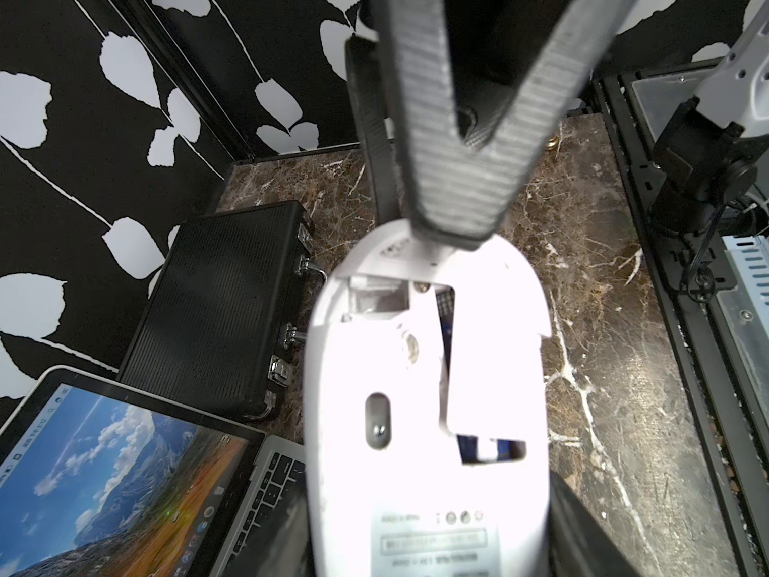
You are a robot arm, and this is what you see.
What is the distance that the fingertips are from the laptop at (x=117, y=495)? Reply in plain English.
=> Estimated at 361 millimeters.
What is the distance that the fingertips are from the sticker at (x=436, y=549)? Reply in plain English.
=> Estimated at 22 millimeters.
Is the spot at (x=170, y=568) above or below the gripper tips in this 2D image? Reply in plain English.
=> In the 2D image, the spot at (x=170, y=568) is below the gripper tips.
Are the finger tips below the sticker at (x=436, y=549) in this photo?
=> No.
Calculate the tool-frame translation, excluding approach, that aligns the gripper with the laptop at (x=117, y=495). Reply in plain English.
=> Move the gripper 275 millimeters left and 195 millimeters down.
